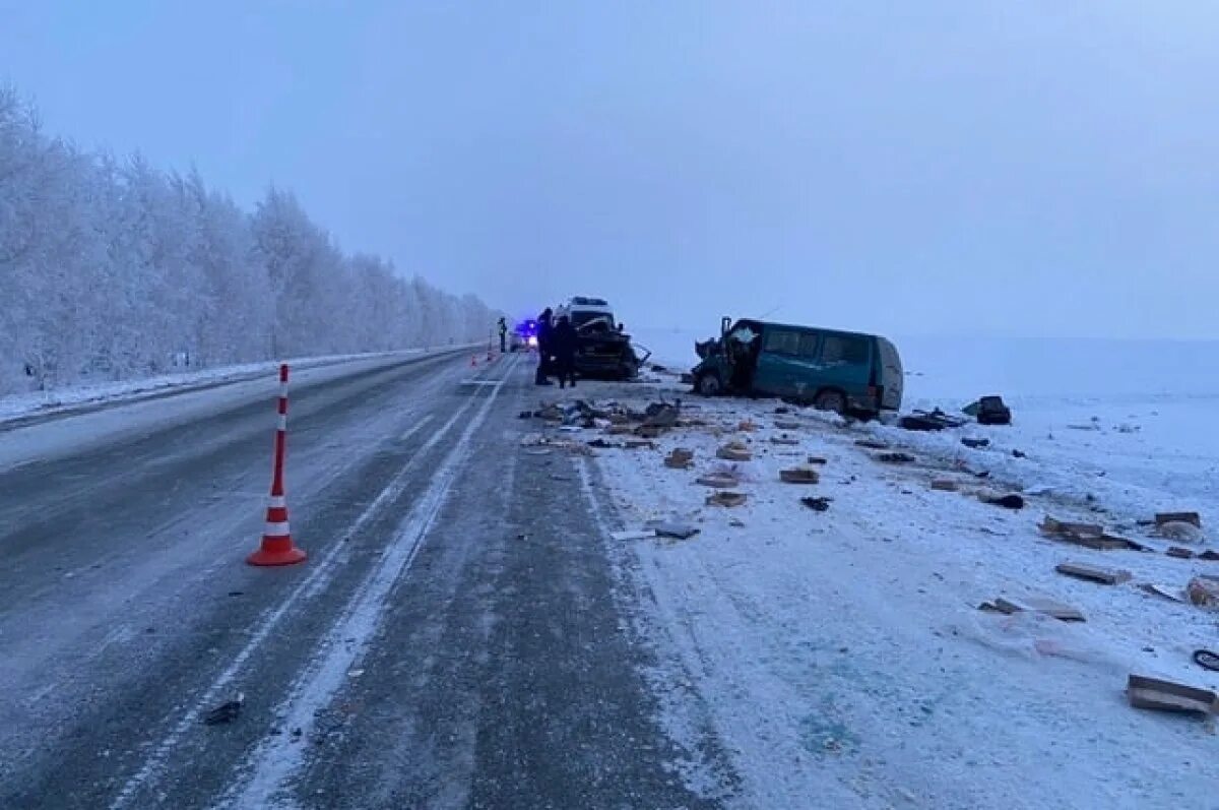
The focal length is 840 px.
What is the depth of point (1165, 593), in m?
5.848
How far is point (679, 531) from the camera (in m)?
6.906
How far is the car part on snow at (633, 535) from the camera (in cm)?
689.1
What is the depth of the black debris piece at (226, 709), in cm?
353.3
